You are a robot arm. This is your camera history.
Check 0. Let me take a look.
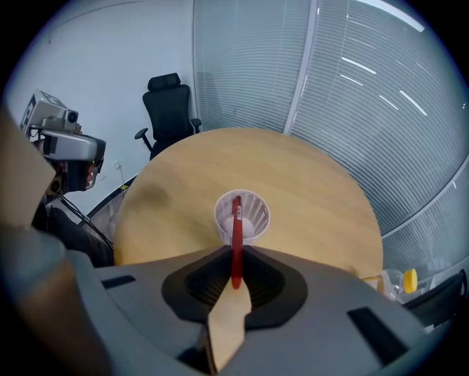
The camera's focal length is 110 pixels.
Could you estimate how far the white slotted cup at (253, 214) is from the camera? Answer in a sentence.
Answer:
Looking through the camera, the white slotted cup at (253, 214) is about 218 millimeters away.
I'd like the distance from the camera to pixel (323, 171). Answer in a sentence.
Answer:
In this image, the depth of pixel (323, 171) is roughly 424 millimeters.
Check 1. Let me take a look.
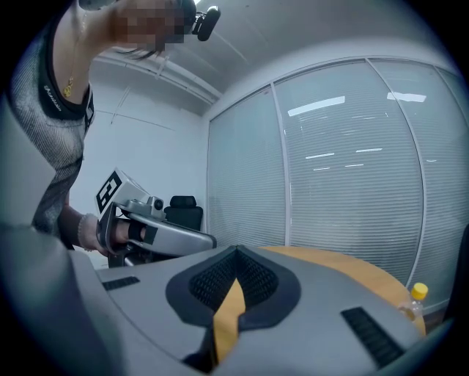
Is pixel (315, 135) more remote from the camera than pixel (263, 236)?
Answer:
No.
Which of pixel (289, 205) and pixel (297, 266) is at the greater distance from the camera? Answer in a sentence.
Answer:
From the camera's viewpoint, the farther of pixel (289, 205) and pixel (297, 266) is pixel (289, 205).
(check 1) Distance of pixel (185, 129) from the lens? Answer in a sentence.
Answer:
The distance from the camera to pixel (185, 129) is 1541 millimeters.
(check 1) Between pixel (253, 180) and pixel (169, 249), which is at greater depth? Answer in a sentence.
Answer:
When pixel (253, 180) and pixel (169, 249) are compared by camera distance, the farther is pixel (253, 180).
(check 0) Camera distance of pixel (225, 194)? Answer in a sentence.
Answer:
The range from the camera to pixel (225, 194) is 184 millimeters.
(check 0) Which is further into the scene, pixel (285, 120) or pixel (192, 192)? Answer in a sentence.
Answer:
Between pixel (285, 120) and pixel (192, 192), the more distant from the lens is pixel (285, 120).
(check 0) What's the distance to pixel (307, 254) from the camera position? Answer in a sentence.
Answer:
The camera sees pixel (307, 254) at a depth of 210 millimeters.
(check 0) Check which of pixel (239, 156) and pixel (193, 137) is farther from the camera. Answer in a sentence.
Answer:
Given pixel (239, 156) and pixel (193, 137), the farther one from the lens is pixel (193, 137).
